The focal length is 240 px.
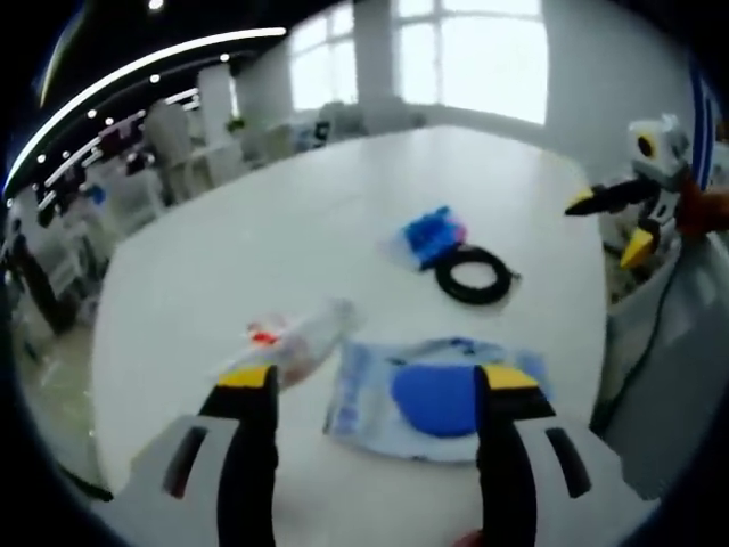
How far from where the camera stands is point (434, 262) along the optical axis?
0.341 metres

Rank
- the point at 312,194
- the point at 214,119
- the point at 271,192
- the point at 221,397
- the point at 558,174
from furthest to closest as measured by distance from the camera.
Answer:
the point at 214,119, the point at 558,174, the point at 271,192, the point at 312,194, the point at 221,397

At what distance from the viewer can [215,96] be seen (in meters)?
3.282

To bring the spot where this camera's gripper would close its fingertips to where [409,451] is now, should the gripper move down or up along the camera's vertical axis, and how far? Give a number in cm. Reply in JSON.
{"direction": "down", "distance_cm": 9.9}

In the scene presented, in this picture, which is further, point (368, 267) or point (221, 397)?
point (368, 267)

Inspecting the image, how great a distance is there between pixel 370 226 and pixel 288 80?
4.606 metres

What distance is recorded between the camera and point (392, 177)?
65.5 cm

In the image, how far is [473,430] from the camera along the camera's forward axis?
6.19 inches

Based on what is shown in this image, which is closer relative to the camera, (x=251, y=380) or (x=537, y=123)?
(x=251, y=380)

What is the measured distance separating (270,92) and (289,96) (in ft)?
2.483

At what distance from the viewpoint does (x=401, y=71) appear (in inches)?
81.43

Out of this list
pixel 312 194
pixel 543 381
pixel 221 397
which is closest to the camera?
pixel 221 397

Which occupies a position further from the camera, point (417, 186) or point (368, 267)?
point (417, 186)

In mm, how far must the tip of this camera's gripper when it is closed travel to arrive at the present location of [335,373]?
119

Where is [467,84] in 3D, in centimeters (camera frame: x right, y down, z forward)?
(91.5, -178.8, 173.5)

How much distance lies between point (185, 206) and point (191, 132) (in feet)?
17.443

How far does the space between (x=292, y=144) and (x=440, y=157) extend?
229.6 cm

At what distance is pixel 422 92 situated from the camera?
2101 millimetres

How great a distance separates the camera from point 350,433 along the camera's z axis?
6.40 inches

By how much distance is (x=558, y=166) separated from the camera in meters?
0.906

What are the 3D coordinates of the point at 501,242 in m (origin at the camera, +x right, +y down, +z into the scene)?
(0.225, -0.046, 0.384)

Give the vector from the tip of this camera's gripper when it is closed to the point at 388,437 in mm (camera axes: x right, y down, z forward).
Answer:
(15, 92, 44)

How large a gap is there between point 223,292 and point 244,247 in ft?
0.390

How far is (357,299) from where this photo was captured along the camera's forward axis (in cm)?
30.2

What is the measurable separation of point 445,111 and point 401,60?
84.4 centimetres

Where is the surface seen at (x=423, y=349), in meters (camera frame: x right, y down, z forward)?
(0.050, 0.083, 0.234)

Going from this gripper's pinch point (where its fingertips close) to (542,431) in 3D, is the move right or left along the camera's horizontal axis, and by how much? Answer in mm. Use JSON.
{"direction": "right", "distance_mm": 59}
